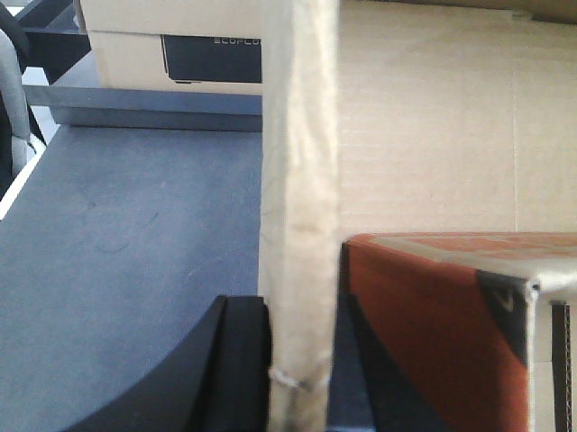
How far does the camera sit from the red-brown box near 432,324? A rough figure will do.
It's about 159 mm away.
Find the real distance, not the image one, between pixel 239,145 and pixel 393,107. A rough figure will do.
Looks like 565 mm.
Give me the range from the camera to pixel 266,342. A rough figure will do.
I'd say 89 mm.
